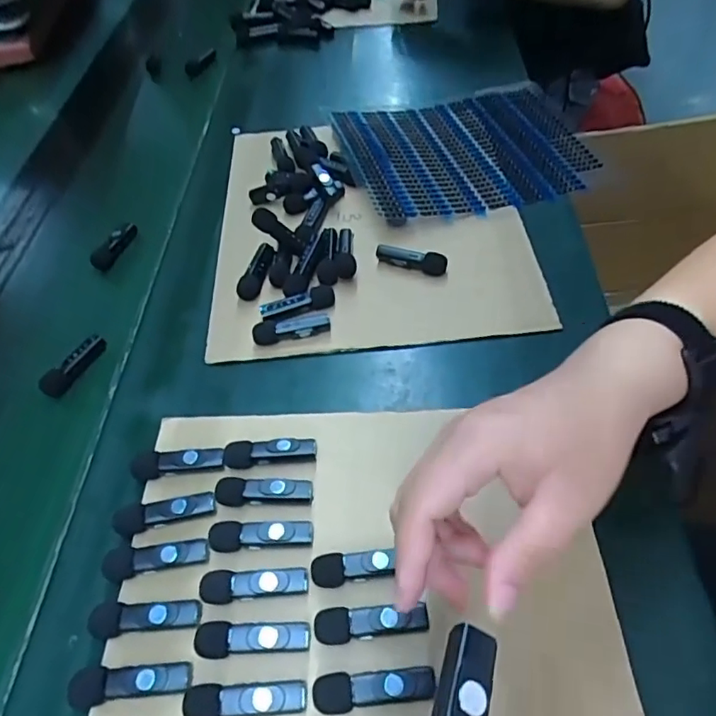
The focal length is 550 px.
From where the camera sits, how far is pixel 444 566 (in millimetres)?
246

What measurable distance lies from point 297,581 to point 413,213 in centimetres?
34.9

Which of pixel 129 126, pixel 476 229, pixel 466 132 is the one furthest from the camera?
pixel 129 126

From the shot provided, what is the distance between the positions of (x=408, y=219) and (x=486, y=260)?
0.09 m

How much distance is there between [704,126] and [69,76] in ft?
3.81

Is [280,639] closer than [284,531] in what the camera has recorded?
Yes

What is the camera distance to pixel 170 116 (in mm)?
961

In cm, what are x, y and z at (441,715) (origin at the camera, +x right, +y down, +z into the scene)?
(2.6, 11.2, 17.3)

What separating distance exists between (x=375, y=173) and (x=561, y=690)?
461 millimetres

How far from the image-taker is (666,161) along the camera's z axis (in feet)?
2.49

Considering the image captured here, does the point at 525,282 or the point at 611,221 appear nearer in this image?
the point at 525,282

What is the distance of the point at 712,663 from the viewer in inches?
11.60

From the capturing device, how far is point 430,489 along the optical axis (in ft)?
0.76

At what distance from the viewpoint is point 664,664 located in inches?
11.59

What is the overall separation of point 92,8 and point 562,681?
1.48m

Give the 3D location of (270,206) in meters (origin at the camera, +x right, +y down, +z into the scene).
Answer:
(-0.091, -0.157, 0.574)

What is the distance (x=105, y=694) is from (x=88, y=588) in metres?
0.07

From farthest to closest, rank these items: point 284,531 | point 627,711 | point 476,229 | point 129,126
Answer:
point 129,126, point 476,229, point 284,531, point 627,711

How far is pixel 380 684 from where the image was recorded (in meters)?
0.29

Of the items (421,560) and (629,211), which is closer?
(421,560)

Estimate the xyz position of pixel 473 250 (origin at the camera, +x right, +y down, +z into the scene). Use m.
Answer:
(0.105, -0.098, 0.508)

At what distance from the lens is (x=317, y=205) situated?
22.23 inches

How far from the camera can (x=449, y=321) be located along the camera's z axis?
1.544ft
